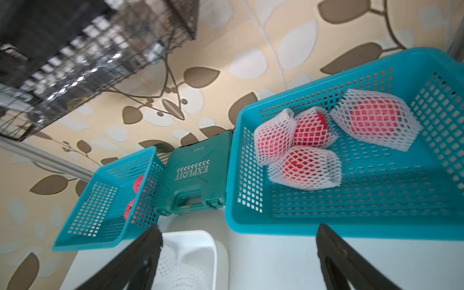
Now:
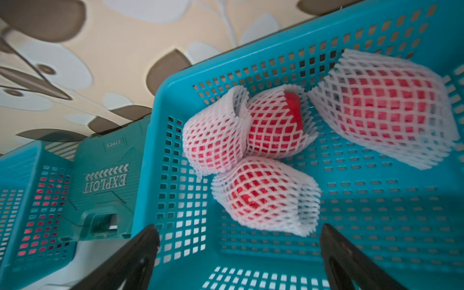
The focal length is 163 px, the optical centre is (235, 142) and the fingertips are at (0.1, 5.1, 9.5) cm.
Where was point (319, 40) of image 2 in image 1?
[334, 85]
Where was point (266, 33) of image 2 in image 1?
[303, 83]
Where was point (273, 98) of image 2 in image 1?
[309, 112]
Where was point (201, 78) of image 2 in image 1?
[265, 106]
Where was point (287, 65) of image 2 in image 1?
[316, 98]
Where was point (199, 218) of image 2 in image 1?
[259, 192]
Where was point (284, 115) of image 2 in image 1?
[316, 120]
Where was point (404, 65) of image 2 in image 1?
[380, 94]
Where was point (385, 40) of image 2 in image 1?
[371, 84]
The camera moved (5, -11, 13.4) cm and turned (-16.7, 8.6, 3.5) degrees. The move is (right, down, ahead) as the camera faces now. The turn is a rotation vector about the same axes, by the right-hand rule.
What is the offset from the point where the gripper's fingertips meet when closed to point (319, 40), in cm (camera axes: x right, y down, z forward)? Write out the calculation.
In image 1: (334, 85)
Lens distortion: small, but non-square pixels can throw off triangulation
Depth ~ 16.7 cm
Right of the camera ~ 8.6 cm
Down from the camera ~ -9.8 cm
From the fingertips = (right, down, depth) - fingertips = (8.6, -9.8, 16.7) - (0.1, 5.1, 9.5) = (8.5, -14.9, 7.2) cm
Between the fingers? no
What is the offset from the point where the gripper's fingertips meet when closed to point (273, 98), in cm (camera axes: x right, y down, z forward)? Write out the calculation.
In image 1: (309, 112)
Lens distortion: small
With the camera's turn undone = (309, 112) rotated by (16.7, -8.6, -3.5) degrees = (284, 58)
Disparity in y = 58 - 98 = -40 px
Pixels from centre = 58 - 142 = -84 px
Depth = (focal length * move down - pixels from centre * move ahead) / disparity = (163 * (-11) - (-84) * 13.4) / (-40) = (-1793 - (-1125.6)) / (-40) = -667.4 / (-40) = 16.7 cm
Right of the camera ~ 3.8 cm
Down from the camera ~ -4.1 cm
From the fingertips = (right, down, depth) - fingertips = (3.8, -4.1, 16.7) - (0.1, 5.1, 9.5) = (3.7, -9.2, 7.2) cm
Between the fingers? no
